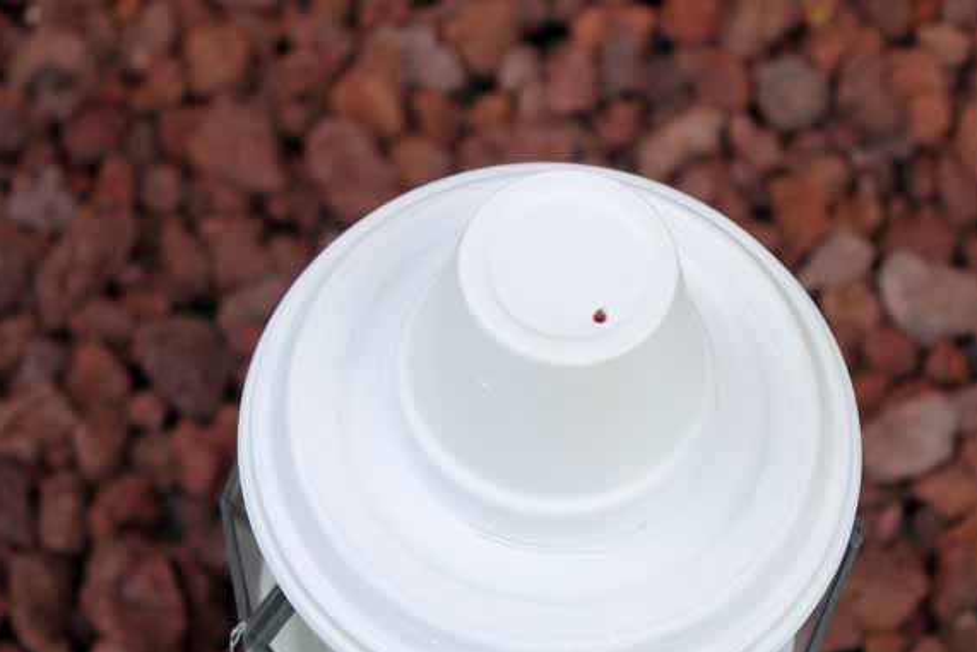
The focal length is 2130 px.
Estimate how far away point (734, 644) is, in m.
0.530
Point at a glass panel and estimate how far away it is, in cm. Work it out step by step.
Pixel: (242, 551)
Opposite edges: (233, 469), (248, 620)
Apparent span = √((248 - 233)² + (620 - 469)²) = 152 px
True span ≈ 4.4 cm
Distance = focal length · true span / apparent span = 2130 · 4.4 / 152 = 61.7 cm
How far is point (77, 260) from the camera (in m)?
0.907
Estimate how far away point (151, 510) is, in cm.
86.8
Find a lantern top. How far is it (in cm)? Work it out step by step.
Pixel: (551, 473)
Opposite edges: (243, 406), (854, 498)
Apparent span = √((854 - 243)² + (498 - 406)²) = 618 px
True span ≈ 15.3 cm
Distance = focal length · true span / apparent span = 2130 · 15.3 / 618 = 52.7 cm
